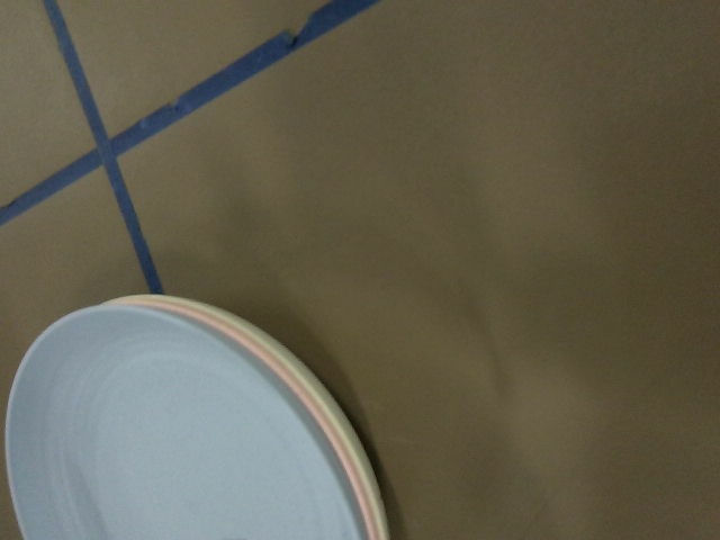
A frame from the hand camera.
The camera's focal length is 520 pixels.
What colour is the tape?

Dark blue.

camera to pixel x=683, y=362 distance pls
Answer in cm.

18.6

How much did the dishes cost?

I can't tell the price of the dishes from a photo.

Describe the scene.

A stack of round dishes in pale colours sits at the lower left on a plain brown surface. Strips of tape cross each other at the upper left, and the rest of the surface is mostly empty apart from soft shadows.

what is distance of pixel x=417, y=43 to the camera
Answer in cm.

20.4

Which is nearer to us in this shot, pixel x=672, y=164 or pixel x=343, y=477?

pixel x=672, y=164

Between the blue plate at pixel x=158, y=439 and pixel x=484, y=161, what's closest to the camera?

pixel x=484, y=161

